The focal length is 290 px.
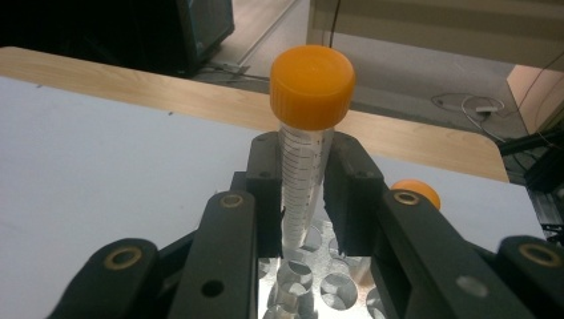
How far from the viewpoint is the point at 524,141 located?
1.115 meters

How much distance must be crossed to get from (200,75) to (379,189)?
5.716 feet

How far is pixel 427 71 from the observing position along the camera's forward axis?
1.819m

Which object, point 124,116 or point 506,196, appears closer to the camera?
point 506,196

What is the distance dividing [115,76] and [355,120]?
0.372 m

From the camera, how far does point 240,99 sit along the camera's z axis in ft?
1.366

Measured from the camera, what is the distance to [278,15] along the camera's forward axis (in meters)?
2.339

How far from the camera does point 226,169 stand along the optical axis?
29.4 centimetres

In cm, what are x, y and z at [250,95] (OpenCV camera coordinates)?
(-4.5, -9.4, 42.4)

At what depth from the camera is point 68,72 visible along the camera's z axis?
0.451m

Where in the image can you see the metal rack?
(313, 293)

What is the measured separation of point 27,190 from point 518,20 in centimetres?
149.5

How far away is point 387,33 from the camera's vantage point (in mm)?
1268

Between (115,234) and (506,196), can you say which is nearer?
(115,234)

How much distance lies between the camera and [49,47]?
50.33 inches

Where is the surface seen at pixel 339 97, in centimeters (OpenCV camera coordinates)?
(1.2, -1.3, 6.1)

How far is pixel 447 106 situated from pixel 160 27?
4.960 feet

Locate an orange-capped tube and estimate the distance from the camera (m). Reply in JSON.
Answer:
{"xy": [306, 133], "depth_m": 0.069}

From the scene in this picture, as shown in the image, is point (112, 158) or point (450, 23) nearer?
point (112, 158)
